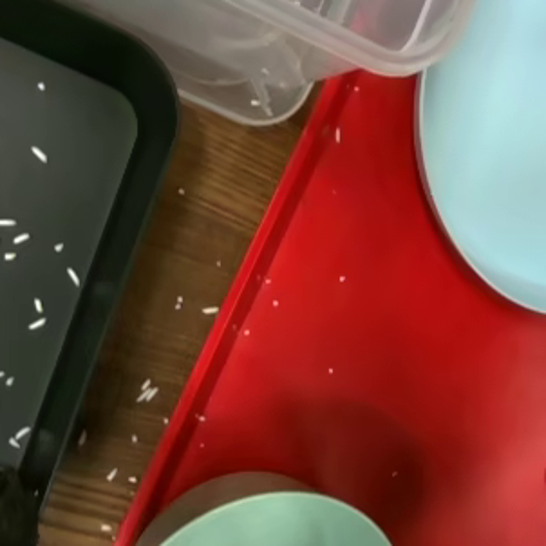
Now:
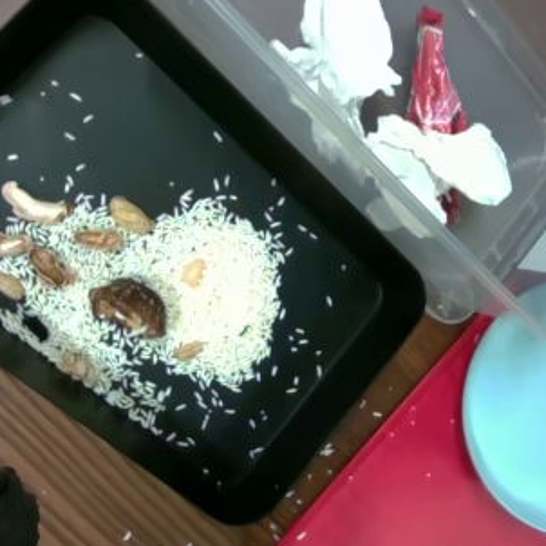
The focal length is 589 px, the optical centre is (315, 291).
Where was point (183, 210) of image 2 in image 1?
out of view
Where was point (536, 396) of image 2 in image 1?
[468, 197]
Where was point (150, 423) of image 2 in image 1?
out of view
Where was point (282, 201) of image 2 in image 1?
out of view
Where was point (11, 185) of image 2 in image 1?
out of view
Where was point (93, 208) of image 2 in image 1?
out of view
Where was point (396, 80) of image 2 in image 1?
out of view
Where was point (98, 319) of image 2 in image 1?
out of view
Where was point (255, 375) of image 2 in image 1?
out of view
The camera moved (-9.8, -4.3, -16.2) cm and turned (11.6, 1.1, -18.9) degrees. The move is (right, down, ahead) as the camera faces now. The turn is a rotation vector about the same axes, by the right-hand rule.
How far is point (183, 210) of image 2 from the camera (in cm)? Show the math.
Match in image 1: out of view, so can't triangulate
Depth ≈ 34.3 cm
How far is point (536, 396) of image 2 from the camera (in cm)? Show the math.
Match in image 1: (468, 197)
Lens distortion: small
With the camera's turn undone = (468, 197) rotated by (-11.6, -1.1, 18.9) degrees = (458, 367)
Shift in x = 458 − 536 = -78 px
Pixels from centre = 458 − 315 = 143 px
Depth = (focal length × move right − pixels from centre × move ahead) ÷ shift = (589 × (-9.8) − 143 × (-16.2)) ÷ (-78) = (-5772.2 − (-2316.6)) ÷ (-78) = -3455.6 ÷ (-78) = 44.3 cm
